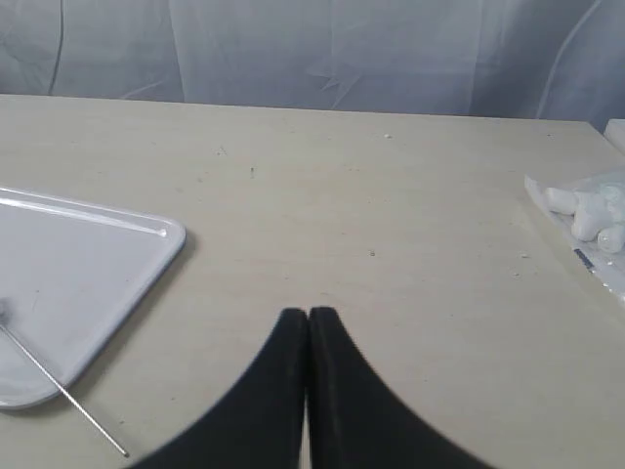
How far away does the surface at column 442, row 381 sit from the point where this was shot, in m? 0.314 metres.
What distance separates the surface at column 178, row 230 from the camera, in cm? 42.4 centimetres.
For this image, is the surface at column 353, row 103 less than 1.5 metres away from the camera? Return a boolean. True
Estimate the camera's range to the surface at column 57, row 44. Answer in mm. 812 millimetres.
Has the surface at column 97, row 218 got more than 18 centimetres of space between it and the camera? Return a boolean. True
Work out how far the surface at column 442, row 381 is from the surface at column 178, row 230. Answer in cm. 24.9 centimetres.
